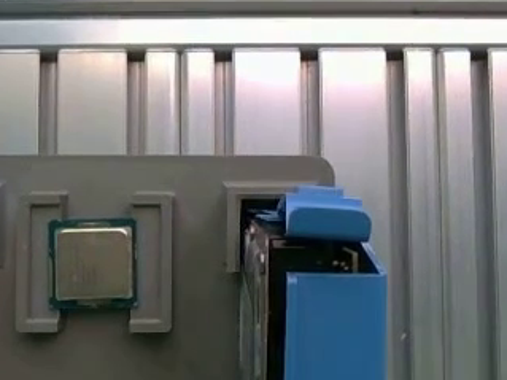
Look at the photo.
Q1. Given a 16 mm finger opening, is the square processor chip too wide?
A1. yes

Q2. Should the square processor chip go left or right if it is to be horizontally centred in this photo?
A2. right

